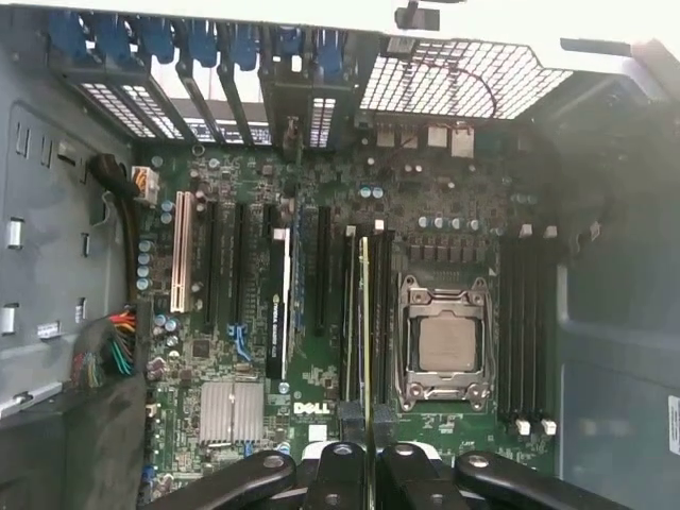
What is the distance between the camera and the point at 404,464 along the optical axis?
110 mm

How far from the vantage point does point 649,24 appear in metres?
0.20

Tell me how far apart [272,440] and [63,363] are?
0.497 ft

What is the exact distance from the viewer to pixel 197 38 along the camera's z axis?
18.9 centimetres

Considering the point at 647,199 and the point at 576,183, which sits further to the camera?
the point at 576,183

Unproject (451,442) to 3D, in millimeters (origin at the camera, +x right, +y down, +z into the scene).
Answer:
(87, 139, 321)

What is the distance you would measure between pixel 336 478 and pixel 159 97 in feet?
0.72

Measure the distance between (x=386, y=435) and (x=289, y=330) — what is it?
11.6cm

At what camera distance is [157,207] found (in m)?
0.31

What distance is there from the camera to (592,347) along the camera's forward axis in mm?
293

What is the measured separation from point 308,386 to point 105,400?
0.14 m

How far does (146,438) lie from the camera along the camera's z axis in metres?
0.30

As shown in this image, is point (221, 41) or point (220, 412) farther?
point (220, 412)

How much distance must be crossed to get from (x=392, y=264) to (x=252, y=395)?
142 mm

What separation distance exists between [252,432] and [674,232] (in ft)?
0.96

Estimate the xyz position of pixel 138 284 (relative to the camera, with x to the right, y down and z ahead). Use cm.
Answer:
(-14.2, 1.6, 29.8)

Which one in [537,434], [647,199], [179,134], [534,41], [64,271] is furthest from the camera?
[537,434]

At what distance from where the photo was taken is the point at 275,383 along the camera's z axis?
312 mm

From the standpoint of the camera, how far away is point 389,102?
0.28m

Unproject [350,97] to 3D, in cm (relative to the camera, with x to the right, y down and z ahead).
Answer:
(0.6, -8.9, 22.7)

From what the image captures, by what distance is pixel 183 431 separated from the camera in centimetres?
30.4

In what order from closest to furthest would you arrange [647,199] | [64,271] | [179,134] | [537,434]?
[64,271], [647,199], [179,134], [537,434]

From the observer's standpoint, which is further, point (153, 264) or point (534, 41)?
point (153, 264)
